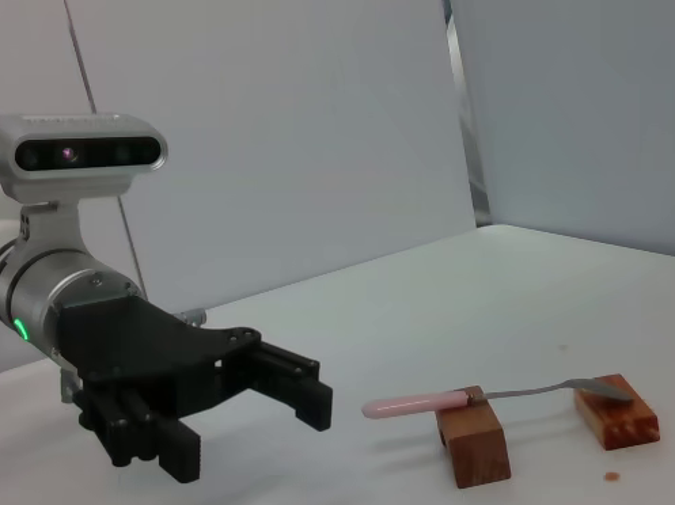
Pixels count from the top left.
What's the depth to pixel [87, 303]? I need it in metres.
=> 0.458
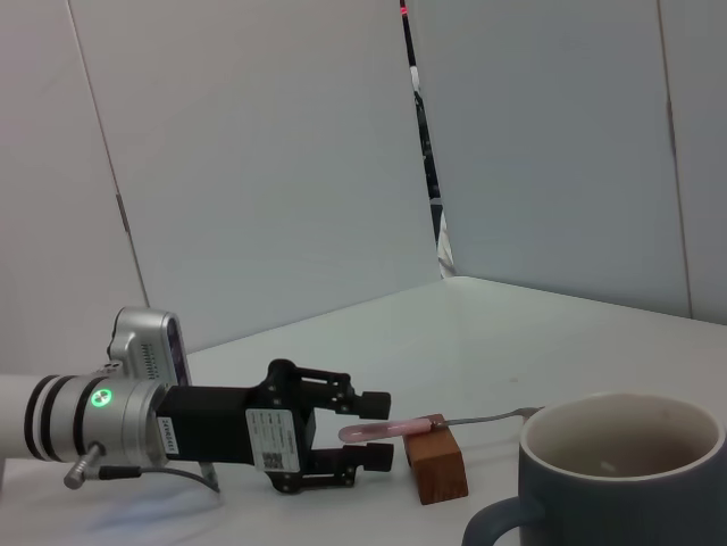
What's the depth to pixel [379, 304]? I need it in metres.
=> 0.965
